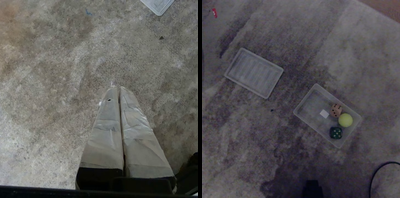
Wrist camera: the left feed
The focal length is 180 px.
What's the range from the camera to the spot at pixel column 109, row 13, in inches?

Roughly 22.1 in from the viewpoint.

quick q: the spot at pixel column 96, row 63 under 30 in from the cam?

yes

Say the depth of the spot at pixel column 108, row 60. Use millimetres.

About 564 mm.

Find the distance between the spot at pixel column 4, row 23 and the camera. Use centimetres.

Maybe 55.8 cm.

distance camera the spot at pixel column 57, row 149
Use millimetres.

Somewhere near 566 mm.

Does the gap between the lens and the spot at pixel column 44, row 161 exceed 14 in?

yes

